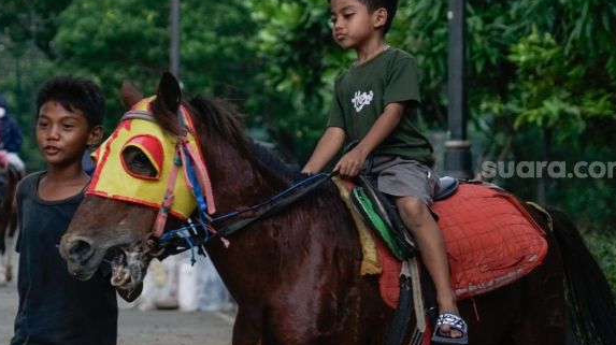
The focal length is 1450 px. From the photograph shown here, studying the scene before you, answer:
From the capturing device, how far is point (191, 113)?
594 centimetres

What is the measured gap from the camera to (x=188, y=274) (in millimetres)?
16702

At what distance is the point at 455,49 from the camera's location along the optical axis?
11939 mm

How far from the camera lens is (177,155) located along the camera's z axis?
577 cm

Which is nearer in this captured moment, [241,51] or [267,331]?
[267,331]

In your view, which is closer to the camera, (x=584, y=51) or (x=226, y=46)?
(x=584, y=51)

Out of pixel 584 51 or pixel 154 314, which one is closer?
pixel 584 51

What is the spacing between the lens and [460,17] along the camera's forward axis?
11.9 metres

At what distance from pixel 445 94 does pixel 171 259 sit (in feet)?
15.5

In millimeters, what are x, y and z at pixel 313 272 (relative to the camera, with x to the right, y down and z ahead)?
(22, 413, 6001)

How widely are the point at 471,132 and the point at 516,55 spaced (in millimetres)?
16159

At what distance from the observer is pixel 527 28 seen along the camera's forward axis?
1446 centimetres

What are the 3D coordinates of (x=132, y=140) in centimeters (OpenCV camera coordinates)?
(-68, -13, 565)

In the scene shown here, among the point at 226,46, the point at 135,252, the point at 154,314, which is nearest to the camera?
the point at 135,252

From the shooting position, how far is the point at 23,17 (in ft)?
152

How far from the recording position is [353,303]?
6.08 meters

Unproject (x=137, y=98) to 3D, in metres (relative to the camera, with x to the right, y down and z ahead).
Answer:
(-0.70, -0.30, 5.95)

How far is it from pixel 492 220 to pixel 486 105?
1134cm

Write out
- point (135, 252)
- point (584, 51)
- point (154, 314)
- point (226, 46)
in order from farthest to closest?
point (226, 46), point (154, 314), point (584, 51), point (135, 252)

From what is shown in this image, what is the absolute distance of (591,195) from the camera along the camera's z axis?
24468 millimetres

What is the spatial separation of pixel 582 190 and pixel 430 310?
19.0 meters

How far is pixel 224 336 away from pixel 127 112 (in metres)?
8.39

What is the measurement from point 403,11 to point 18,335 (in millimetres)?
11884
